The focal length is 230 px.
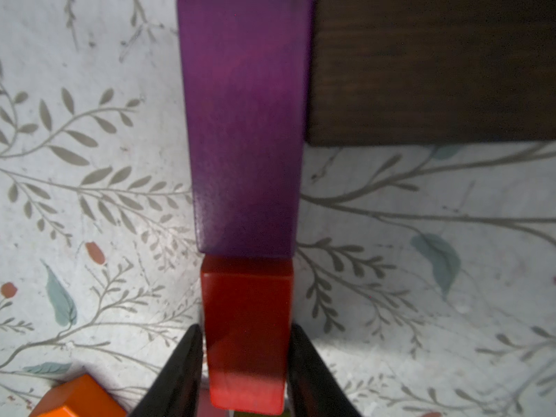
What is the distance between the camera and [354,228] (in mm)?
81

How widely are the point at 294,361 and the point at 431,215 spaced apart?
63mm

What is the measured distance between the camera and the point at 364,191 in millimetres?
77

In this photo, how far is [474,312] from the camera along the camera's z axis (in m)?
0.10

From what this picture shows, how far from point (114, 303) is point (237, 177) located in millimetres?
79

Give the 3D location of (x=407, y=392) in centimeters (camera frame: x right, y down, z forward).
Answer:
(5.4, 7.3, 10.9)

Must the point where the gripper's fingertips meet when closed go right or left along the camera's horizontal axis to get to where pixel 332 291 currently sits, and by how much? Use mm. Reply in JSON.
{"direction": "right", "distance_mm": 32}

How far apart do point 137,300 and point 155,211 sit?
0.04 m

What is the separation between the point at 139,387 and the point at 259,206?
0.373 ft

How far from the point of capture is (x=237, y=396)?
0.288 feet

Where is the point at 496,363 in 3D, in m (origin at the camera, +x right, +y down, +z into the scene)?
(0.084, 0.056, 0.104)

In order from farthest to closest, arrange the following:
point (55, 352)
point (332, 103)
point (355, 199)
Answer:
1. point (55, 352)
2. point (355, 199)
3. point (332, 103)

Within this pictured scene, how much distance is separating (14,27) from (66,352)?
12.3 cm

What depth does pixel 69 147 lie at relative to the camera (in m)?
0.07

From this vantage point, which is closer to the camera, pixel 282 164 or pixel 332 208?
pixel 282 164

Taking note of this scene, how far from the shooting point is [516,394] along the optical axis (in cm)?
11.0

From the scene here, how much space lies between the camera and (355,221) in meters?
0.08

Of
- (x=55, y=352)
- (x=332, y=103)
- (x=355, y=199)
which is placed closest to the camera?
(x=332, y=103)

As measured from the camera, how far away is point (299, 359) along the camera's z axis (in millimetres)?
77

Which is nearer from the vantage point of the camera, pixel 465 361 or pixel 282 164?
pixel 282 164

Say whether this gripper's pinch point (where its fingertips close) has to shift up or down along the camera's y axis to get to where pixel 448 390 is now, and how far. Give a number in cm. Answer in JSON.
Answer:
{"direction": "down", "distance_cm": 2.2}

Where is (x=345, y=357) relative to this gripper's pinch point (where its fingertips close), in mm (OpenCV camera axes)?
(39, 8, 7)

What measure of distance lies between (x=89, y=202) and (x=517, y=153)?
13.4 centimetres

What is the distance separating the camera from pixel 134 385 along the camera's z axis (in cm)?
10.7

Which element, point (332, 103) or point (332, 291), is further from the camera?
point (332, 291)

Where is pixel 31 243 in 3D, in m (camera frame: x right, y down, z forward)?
(-0.096, 0.013, 0.079)

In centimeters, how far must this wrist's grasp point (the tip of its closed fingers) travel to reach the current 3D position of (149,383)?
5.9
